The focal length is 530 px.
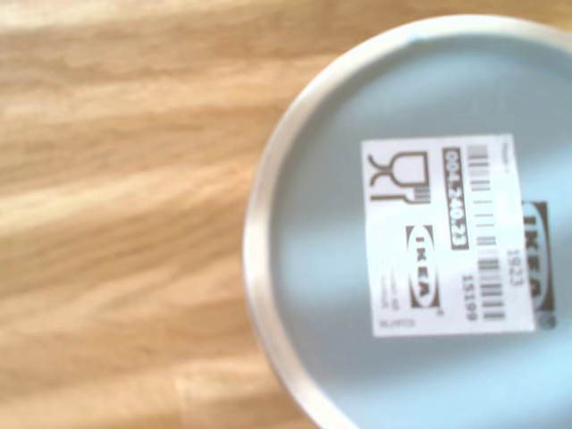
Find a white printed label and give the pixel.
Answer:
(451,237)

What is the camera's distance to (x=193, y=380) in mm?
168

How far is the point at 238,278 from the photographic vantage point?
171mm

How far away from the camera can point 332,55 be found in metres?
0.182

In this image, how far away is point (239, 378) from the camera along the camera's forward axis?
169 mm

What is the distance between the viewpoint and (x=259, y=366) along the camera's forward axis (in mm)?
169

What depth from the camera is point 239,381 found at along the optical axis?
0.169 metres

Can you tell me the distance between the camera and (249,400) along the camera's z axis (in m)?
0.168
